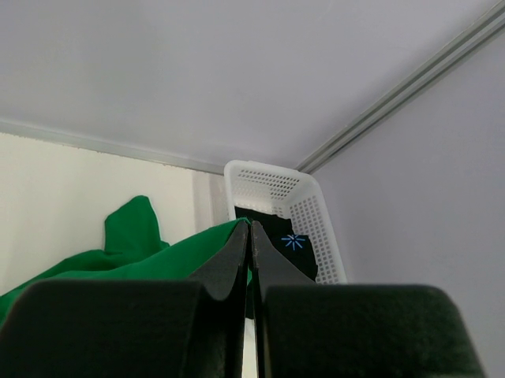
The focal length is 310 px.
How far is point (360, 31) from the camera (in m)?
0.47
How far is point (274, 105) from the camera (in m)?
0.59
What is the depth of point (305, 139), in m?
0.71
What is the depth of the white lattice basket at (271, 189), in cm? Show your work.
Real size ≈ 30.0 cm
Edge pixels: (226, 165), (337, 245)
Size in the image = √((337 − 226)² + (245 − 165)²) = 137 px
Depth = focal length × real size / size in the image = 310 × 30.0 / 137 = 67.9 cm
